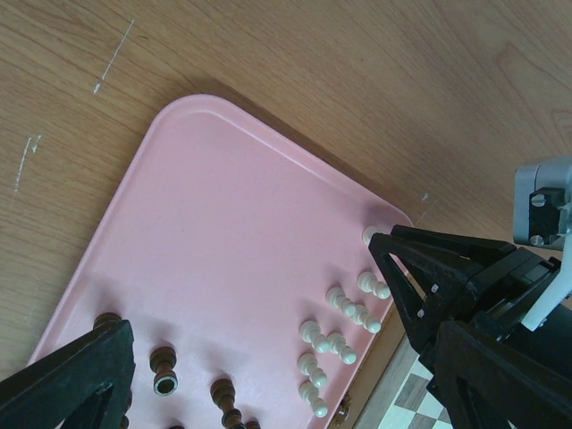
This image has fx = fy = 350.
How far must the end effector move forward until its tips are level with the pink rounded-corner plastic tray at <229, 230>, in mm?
That'd be 137 mm.
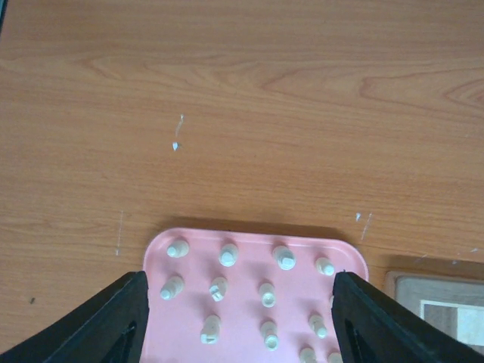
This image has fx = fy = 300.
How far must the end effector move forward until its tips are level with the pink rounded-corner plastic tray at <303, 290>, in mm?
That'd be 151 mm.
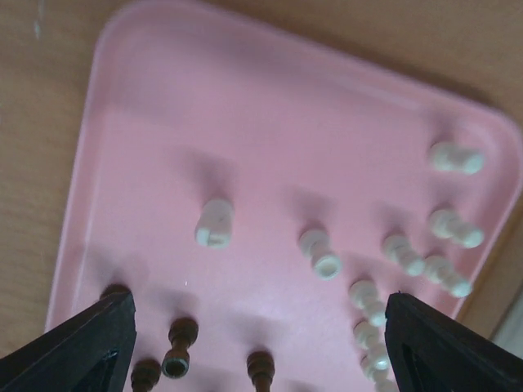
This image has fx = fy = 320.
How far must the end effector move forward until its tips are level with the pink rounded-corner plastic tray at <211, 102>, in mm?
That'd be 91 mm.
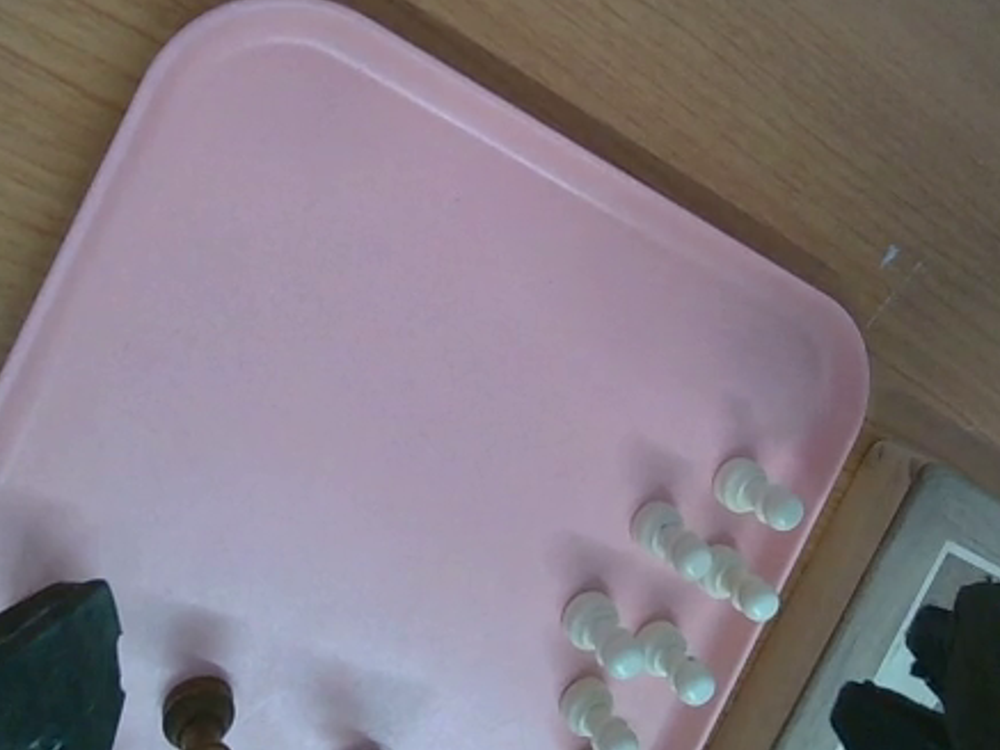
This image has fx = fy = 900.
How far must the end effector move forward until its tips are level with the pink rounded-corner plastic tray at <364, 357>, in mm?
That'd be 126 mm.
